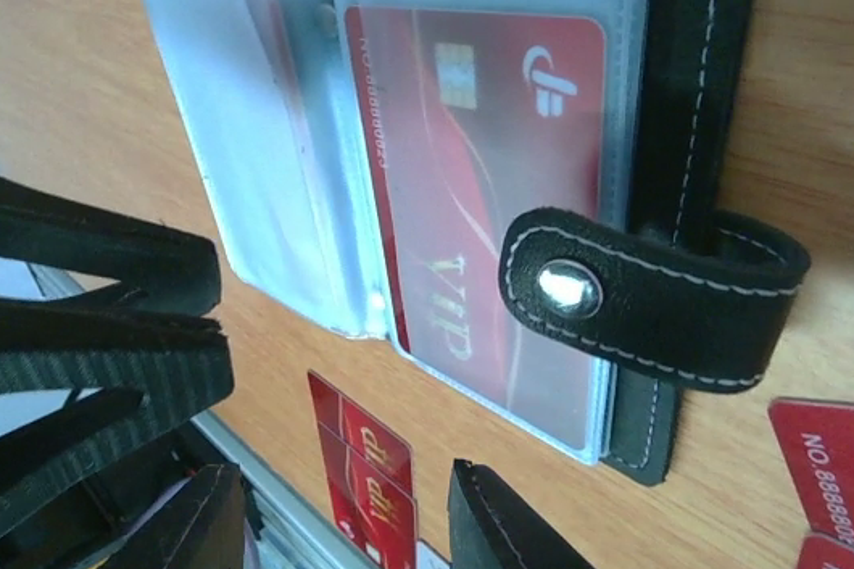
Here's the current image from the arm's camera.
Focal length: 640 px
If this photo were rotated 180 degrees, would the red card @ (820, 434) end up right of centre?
no

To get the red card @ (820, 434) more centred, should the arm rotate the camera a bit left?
no

